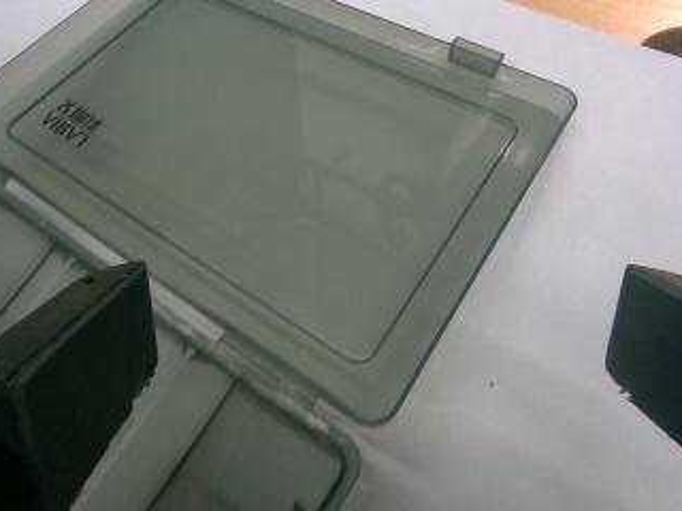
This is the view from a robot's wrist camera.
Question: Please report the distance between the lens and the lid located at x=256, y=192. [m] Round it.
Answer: 0.18 m

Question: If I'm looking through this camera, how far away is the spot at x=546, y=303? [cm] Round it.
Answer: 15 cm

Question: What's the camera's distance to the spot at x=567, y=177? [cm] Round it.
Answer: 17 cm

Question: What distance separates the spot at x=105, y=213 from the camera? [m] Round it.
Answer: 0.19 m

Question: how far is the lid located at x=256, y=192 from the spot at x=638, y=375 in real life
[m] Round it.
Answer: 0.14 m

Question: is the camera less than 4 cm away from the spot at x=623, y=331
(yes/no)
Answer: no

